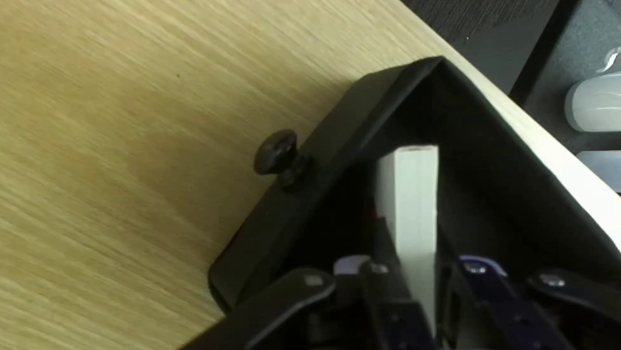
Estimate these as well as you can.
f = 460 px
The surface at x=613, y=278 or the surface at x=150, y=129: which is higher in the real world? The surface at x=613, y=278
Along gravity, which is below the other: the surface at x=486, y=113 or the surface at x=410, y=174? The surface at x=486, y=113
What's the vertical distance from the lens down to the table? Approximately 227 millimeters
